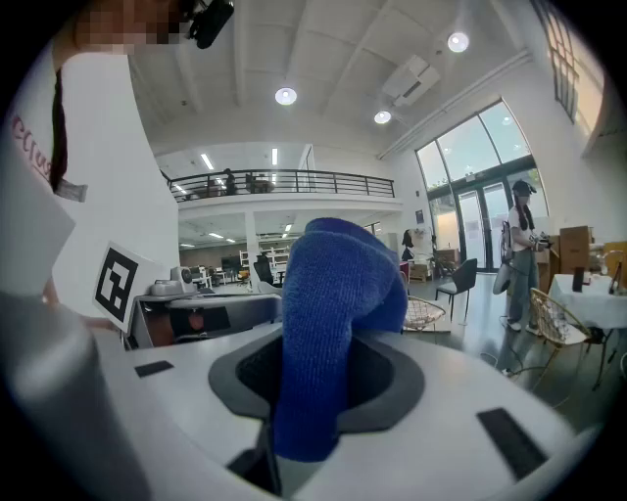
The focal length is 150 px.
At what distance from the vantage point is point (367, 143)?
4.977 m

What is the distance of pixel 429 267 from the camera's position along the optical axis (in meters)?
3.378

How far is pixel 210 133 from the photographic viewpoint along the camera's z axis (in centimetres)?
332.0

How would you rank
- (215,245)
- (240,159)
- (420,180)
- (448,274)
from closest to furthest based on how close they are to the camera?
(448,274) < (420,180) < (240,159) < (215,245)

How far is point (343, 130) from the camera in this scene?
4520 mm

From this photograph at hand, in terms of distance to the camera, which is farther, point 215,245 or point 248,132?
point 215,245

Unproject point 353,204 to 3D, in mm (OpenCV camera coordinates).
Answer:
(1163, -1519, 4565)

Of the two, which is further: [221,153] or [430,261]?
[221,153]

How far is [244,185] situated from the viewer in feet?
13.490

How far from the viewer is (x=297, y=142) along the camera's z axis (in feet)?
14.404

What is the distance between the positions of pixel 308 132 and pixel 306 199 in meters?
2.624

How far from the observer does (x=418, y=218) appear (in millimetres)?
4529

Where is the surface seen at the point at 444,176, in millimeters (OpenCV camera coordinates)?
(3994, -2346, 3498)

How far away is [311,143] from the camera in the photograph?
4.524 metres

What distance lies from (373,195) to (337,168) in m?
1.642

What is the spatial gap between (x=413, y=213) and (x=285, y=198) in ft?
14.496

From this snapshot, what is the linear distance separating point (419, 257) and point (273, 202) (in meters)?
4.330

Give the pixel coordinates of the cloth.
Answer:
(328,322)
